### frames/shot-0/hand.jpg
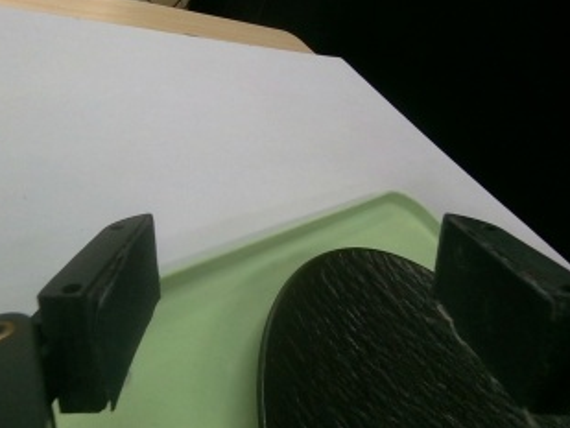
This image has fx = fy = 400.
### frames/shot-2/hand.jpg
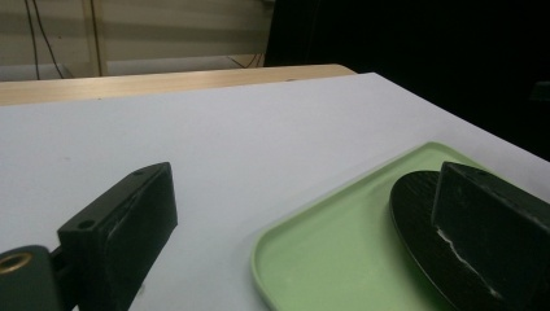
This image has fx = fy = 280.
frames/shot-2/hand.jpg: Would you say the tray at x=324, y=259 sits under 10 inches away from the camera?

yes

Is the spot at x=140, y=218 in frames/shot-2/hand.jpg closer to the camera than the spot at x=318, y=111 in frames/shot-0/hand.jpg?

yes

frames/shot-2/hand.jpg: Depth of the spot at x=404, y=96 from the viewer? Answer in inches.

24.1 inches

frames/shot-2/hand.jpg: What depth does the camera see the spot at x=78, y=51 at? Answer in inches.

48.8 inches

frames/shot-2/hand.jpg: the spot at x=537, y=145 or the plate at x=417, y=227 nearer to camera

the plate at x=417, y=227

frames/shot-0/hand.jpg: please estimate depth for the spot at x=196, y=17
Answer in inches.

19.4 inches

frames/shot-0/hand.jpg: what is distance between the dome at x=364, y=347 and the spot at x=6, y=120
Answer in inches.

8.6 inches

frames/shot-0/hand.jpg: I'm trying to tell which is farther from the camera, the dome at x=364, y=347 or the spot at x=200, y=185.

the spot at x=200, y=185

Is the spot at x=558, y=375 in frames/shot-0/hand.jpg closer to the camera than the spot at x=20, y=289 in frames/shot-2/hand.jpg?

no

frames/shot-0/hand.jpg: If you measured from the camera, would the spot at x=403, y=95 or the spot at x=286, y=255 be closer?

the spot at x=286, y=255

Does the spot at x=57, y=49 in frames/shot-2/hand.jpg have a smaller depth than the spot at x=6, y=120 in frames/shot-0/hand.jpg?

no

